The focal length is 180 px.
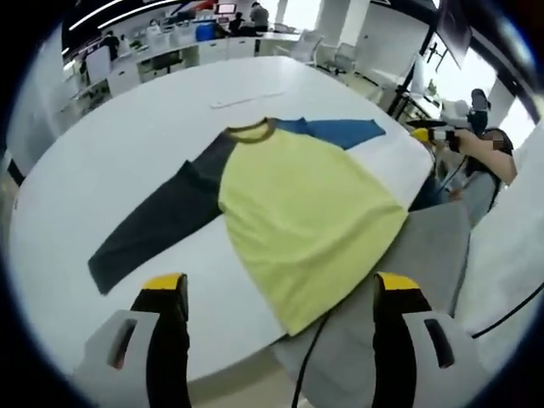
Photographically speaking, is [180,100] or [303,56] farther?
[303,56]

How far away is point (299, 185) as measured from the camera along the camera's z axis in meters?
0.361

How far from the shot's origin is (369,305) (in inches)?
9.80

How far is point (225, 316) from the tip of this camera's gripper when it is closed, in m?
0.169

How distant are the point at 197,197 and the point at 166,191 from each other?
2.91 inches

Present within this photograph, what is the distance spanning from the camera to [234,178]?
1.134ft

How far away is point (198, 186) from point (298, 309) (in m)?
0.281

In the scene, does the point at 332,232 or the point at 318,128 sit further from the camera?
the point at 318,128

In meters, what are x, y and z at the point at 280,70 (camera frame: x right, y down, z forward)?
(0.004, -0.674, 0.766)

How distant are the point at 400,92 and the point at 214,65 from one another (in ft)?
3.435

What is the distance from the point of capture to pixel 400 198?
1.292ft

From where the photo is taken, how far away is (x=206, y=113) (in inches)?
18.37

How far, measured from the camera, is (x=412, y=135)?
33.2 centimetres

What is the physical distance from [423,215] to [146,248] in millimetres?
584

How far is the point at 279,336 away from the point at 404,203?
1.362 ft

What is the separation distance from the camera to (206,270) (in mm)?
249

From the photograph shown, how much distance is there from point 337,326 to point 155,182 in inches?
17.38

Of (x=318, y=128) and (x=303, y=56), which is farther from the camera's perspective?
(x=303, y=56)

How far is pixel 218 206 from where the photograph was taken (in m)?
0.310

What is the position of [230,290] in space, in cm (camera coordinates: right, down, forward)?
(-7.3, 13.5, 24.0)

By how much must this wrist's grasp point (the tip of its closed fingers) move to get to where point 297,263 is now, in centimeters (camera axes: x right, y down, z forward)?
(3.2, 4.9, 14.5)

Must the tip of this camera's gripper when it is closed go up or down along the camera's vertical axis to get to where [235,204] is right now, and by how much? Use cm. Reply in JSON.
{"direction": "up", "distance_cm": 4.3}

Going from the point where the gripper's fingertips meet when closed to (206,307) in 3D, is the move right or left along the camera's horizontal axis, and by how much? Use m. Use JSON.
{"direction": "left", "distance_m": 0.106}

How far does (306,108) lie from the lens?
0.551m

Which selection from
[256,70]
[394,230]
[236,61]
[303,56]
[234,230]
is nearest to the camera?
[234,230]

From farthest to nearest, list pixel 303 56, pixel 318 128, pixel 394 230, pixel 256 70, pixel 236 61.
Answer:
pixel 303 56 > pixel 236 61 > pixel 256 70 > pixel 318 128 > pixel 394 230

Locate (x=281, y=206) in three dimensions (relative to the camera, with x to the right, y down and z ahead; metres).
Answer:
(0.005, 0.011, 0.329)
